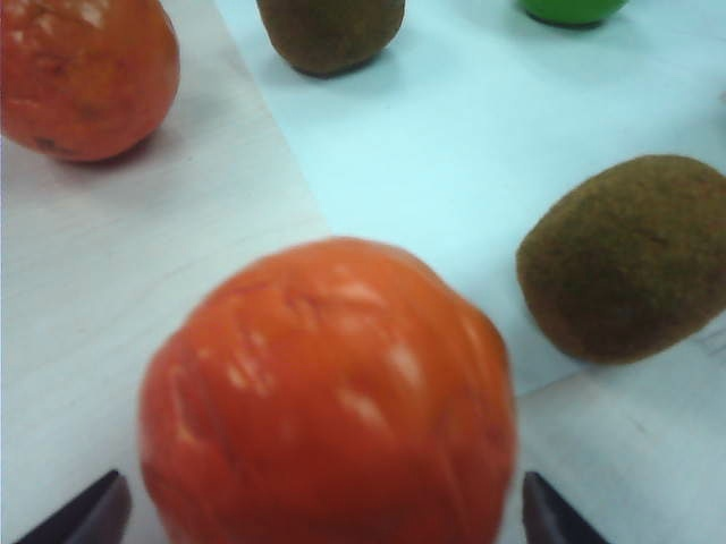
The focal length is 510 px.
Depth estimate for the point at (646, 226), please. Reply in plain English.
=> The point at (646, 226) is at a depth of 5.2 inches.
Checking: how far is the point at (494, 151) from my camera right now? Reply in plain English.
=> The distance from the camera to the point at (494, 151) is 8.9 inches.
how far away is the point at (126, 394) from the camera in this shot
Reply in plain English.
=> The depth of the point at (126, 394) is 5.9 inches.
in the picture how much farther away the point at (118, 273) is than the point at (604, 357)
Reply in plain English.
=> The range offset of the point at (118, 273) beyond the point at (604, 357) is 1.1 inches.
